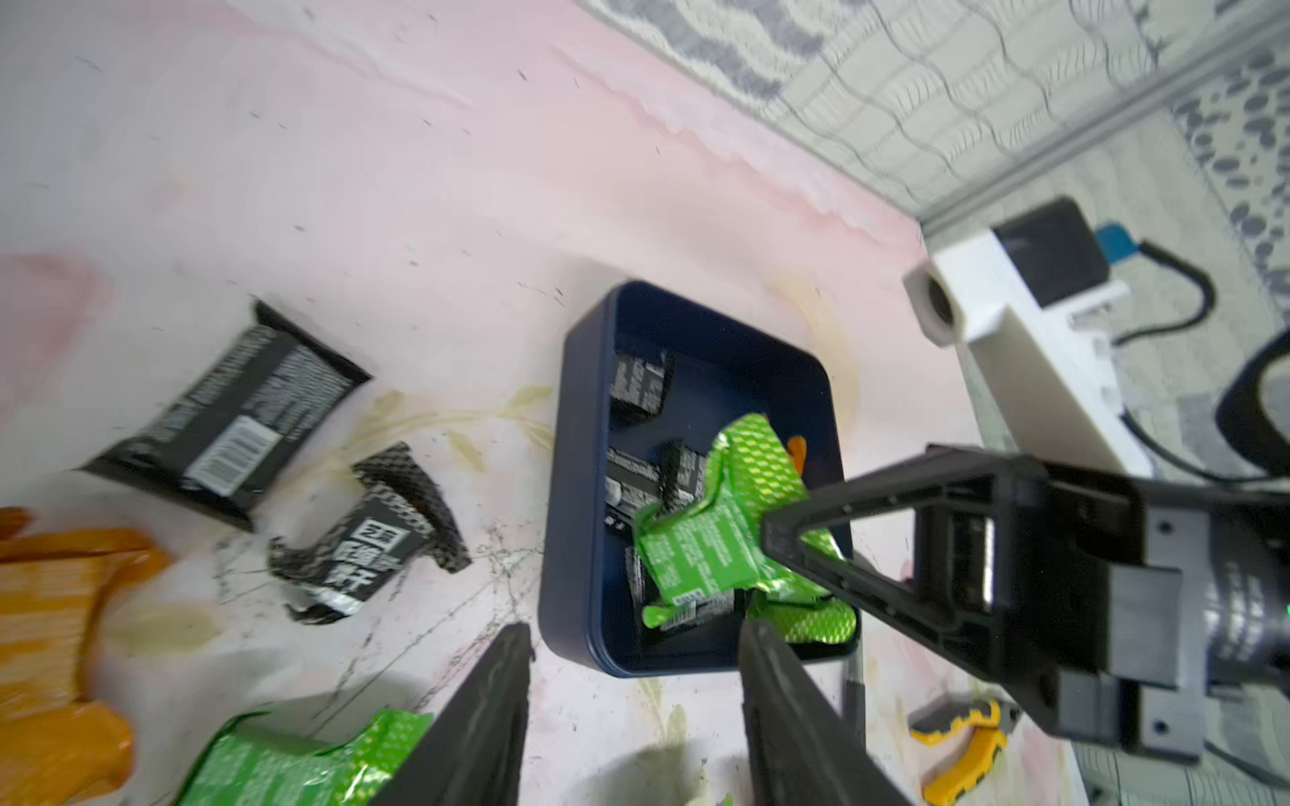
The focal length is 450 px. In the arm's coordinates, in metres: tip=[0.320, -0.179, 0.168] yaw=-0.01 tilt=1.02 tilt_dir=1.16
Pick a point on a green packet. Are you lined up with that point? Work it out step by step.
Green packet: pixel (257, 765)
Going straight down, the gripper lands at: (464, 630)
Gap right in the picture ≈ -0.066 m
Gap up in the picture ≈ -0.037 m
Picture right, in the arm's axes = (cos(yaw), sin(yaw)) = (cos(-0.01), sin(-0.01)) = (1.000, -0.010)
Picture up, in the arm's axes = (-sin(yaw), cos(yaw)) = (0.010, 1.000)
Move = gap right * picture right + gap up * picture up = -0.066 * (1.000, -0.010) + (-0.037) * (0.010, 1.000) = (-0.066, -0.036) m
New position = tip + move = (0.320, -0.179) + (-0.066, -0.036) = (0.254, -0.215) m
Length of the move = sqrt((-0.066)^2 + (-0.036)^2) = 0.075 m
Lined up (within 0.02 m)? 0.075 >= 0.02, so no
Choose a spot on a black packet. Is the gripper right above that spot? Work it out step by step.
Black packet: pixel (212, 451)
Going straight down, the gripper lands at: (464, 630)
Gap right in the picture ≈ -0.106 m
Gap up in the picture ≈ 0.058 m
Picture right, in the arm's axes = (cos(yaw), sin(yaw)) = (cos(-0.01), sin(-0.01)) = (1.000, -0.010)
Picture up, in the arm's axes = (-sin(yaw), cos(yaw)) = (0.010, 1.000)
Move = gap right * picture right + gap up * picture up = -0.106 * (1.000, -0.010) + 0.058 * (0.010, 1.000) = (-0.105, 0.059) m
New position = tip + move = (0.320, -0.179) + (-0.105, 0.059) = (0.215, -0.120) m
Length of the move = sqrt((-0.105)^2 + 0.059^2) = 0.120 m
Lined up (within 0.02 m)? 0.120 >= 0.02, so no
